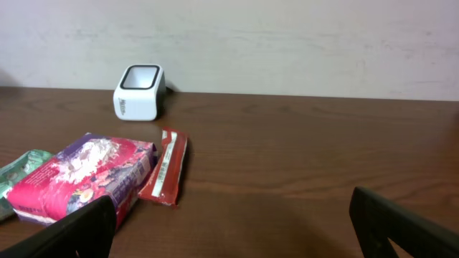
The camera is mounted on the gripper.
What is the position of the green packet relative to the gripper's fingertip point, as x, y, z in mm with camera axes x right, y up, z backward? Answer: (-261, -19, -189)
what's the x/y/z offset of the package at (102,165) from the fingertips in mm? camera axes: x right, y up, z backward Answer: (-151, -11, -186)
